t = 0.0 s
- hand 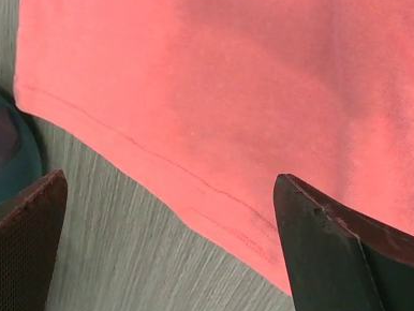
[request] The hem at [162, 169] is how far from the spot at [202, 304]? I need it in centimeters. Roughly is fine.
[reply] 11 centimetres or so.
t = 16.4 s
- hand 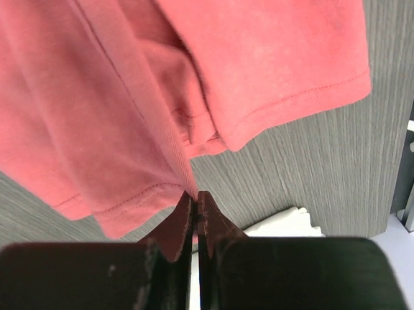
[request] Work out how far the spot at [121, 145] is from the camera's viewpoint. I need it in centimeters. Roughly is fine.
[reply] About 17 centimetres.
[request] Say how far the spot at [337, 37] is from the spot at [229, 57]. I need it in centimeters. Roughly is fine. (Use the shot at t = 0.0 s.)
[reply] It comes to 5 centimetres.
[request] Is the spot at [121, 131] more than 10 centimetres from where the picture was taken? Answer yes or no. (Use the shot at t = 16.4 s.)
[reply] Yes
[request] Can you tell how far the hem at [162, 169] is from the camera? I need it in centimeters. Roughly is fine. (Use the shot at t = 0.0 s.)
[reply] 27 centimetres.
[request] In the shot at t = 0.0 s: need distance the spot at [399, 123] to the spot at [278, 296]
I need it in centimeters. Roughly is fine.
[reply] My estimate is 14 centimetres.
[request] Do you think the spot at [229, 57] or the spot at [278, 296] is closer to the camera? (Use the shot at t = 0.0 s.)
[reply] Should be the spot at [229, 57].
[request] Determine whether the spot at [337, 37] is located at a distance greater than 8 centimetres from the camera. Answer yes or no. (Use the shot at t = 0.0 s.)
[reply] Yes
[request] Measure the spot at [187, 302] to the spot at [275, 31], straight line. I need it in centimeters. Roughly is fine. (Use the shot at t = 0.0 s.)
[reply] That's roughly 21 centimetres.
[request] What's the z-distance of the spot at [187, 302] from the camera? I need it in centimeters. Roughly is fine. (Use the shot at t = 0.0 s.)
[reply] That's 31 centimetres.
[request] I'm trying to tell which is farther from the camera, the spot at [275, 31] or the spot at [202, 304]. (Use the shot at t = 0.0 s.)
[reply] The farther one is the spot at [202, 304].
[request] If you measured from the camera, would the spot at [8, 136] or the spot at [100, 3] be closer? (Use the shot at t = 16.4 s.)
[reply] The closer one is the spot at [100, 3].
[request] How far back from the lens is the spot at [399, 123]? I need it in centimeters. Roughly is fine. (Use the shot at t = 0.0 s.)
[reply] Maybe 18 centimetres.
